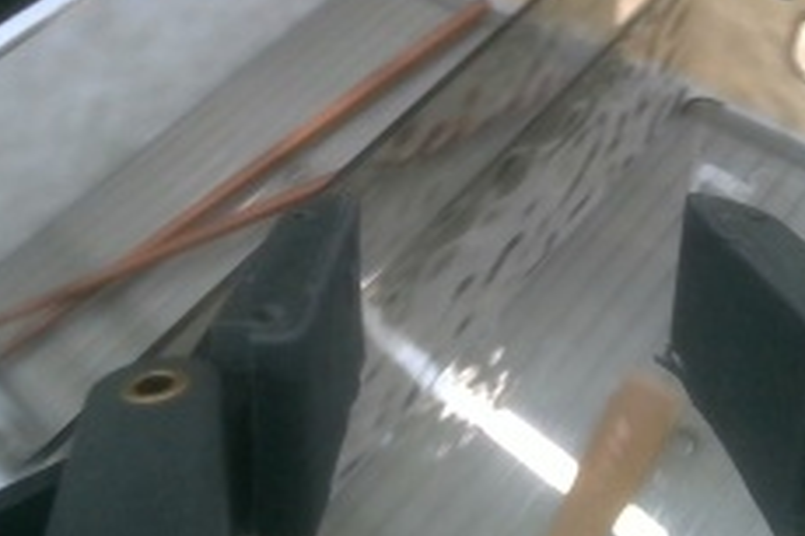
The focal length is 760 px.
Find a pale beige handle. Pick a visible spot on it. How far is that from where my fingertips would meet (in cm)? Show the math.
Where the fingertips would meet: at (510, 244), depth ≈ 11.2 cm
Pale beige handle: at (645, 404), depth ≈ 23.3 cm
Ahead = object depth − fingertip depth = 23.3 − 11.2 = 12.1 cm
Right of the fingertips ≈ 5.1 cm
Down from the fingertips ≈ 5.6 cm
Total distance = √(ahead² + right² + down²) = √(12.1² + 5.1² + 5.6²) = 14.3 cm
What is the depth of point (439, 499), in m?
0.233
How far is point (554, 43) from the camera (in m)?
0.272
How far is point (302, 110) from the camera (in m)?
0.343
